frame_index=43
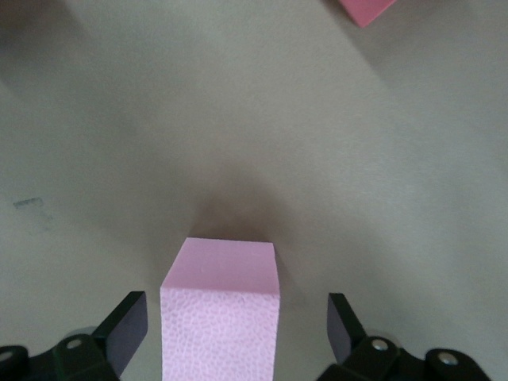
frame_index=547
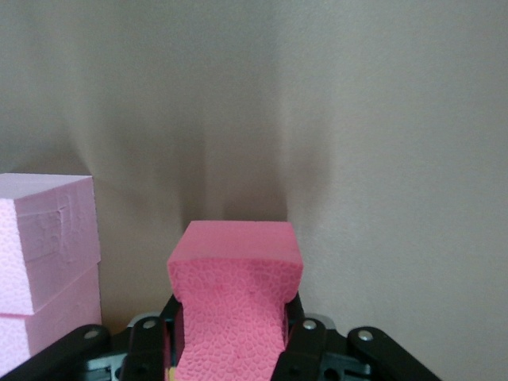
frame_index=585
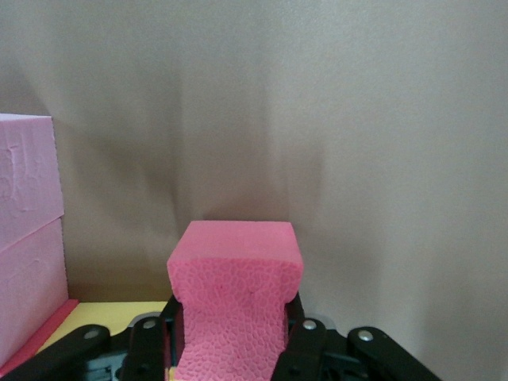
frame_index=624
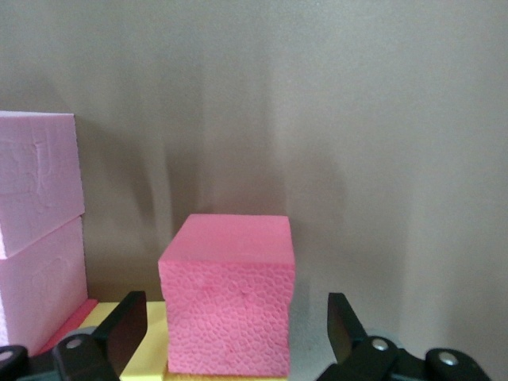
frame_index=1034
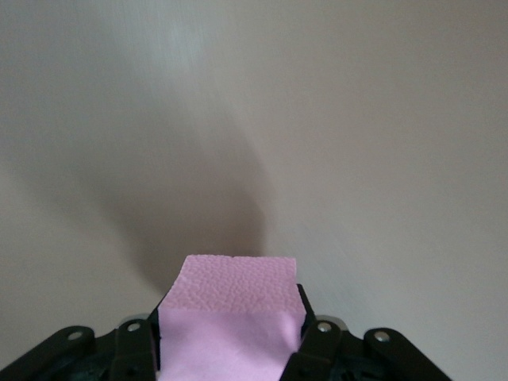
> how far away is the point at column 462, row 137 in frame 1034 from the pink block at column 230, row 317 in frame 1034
Approximately 7.7 inches.
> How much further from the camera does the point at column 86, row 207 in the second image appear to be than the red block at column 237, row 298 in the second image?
Approximately 2.4 inches.
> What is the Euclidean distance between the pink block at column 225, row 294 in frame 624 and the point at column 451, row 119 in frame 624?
Approximately 6.0 inches.
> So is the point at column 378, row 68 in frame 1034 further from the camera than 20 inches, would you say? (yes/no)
No.
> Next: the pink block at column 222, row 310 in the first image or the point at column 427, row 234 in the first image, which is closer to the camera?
The pink block at column 222, row 310 in the first image.
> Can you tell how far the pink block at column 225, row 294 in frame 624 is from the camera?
Approximately 5.2 inches.
